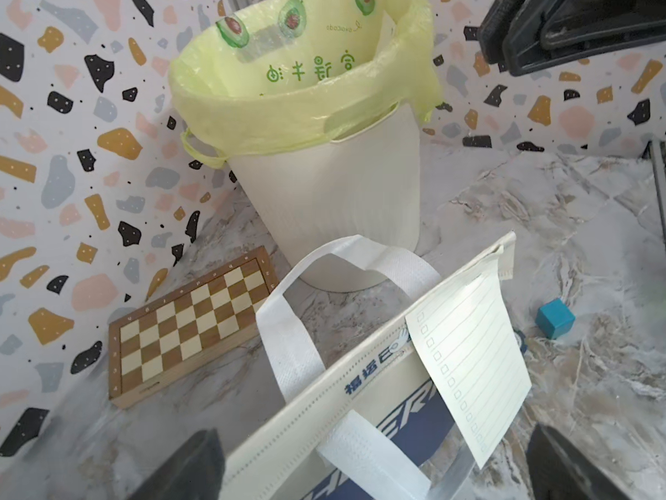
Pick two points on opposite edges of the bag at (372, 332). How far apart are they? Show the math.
Physical size ≈ 16.0 cm
Edge pixels: (371, 241), (374, 498)
Apparent size = sqrt((374 - 371)^2 + (498 - 241)^2) = 257 px
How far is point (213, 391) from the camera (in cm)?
47.0
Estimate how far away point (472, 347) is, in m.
0.226
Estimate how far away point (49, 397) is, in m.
0.495
